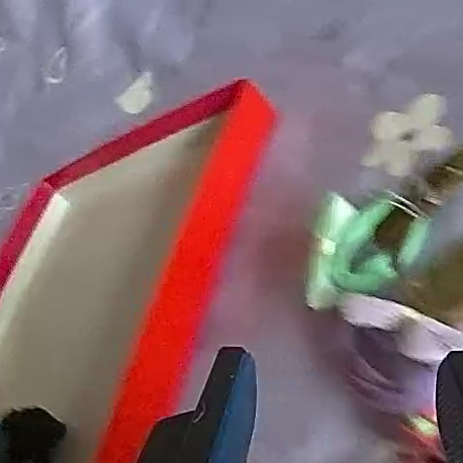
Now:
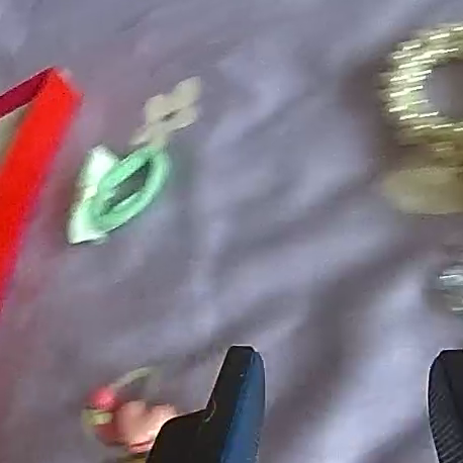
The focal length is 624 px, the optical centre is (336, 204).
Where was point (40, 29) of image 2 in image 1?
[212, 37]
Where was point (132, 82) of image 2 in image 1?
[345, 97]
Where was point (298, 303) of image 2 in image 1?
out of view
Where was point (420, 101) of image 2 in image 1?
out of view
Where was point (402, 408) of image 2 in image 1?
out of view
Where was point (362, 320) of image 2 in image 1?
out of view
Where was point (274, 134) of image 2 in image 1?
out of view
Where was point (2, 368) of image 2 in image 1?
hidden
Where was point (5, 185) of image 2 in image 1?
[201, 208]
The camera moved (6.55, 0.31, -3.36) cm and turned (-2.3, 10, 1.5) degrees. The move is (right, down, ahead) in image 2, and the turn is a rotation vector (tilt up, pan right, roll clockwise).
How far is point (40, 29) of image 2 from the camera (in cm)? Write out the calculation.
Match in image 1: (212, 37)
Lens distortion: too large to triangulate
Estimated depth ≈ 43.4 cm
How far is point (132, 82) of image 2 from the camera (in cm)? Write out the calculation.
Match in image 1: (345, 97)
Lens distortion: too large to triangulate
Estimated depth ≈ 33.3 cm
